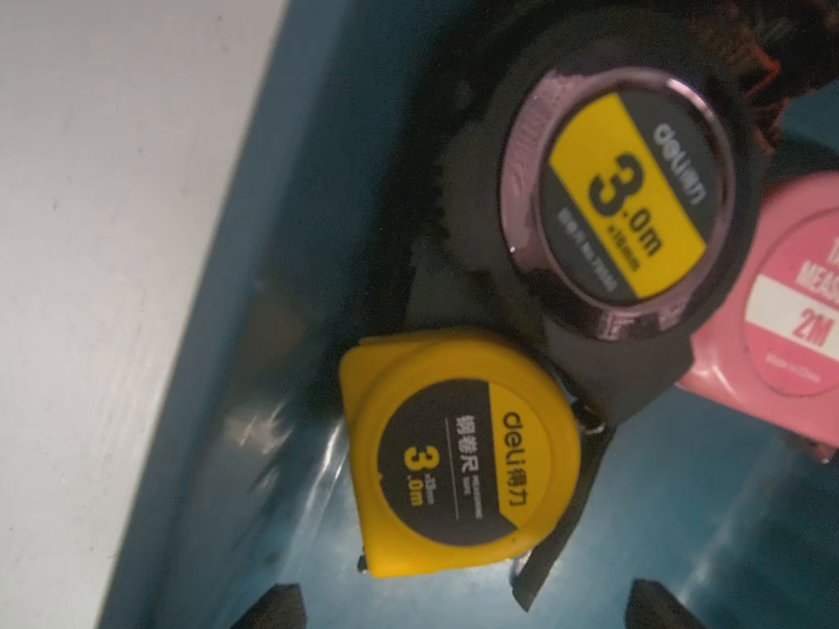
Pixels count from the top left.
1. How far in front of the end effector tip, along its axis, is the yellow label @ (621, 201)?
14 millimetres
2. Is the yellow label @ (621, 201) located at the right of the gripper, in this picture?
Yes
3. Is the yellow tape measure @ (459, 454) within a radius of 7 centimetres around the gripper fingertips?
Yes
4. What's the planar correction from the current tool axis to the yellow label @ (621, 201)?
Right: 32 millimetres, up: 77 millimetres
